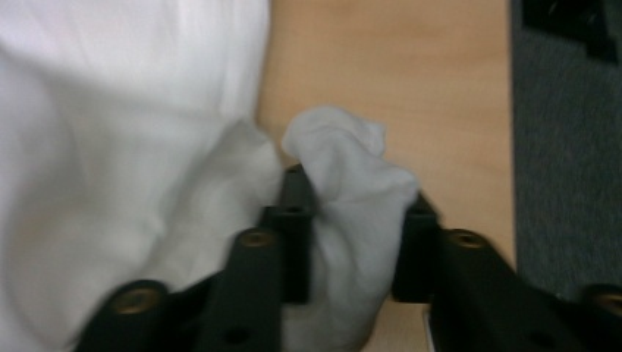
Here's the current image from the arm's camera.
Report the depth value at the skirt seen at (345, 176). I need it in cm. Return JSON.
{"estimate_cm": 9.7}
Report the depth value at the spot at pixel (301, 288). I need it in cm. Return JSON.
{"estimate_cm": 7.9}
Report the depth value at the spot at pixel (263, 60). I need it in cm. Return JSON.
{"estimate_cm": 16.9}
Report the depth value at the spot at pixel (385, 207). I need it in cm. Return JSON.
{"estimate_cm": 8.4}
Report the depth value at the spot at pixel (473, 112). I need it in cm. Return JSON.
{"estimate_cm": 17.5}
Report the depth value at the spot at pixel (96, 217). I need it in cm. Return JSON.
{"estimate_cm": 12.4}
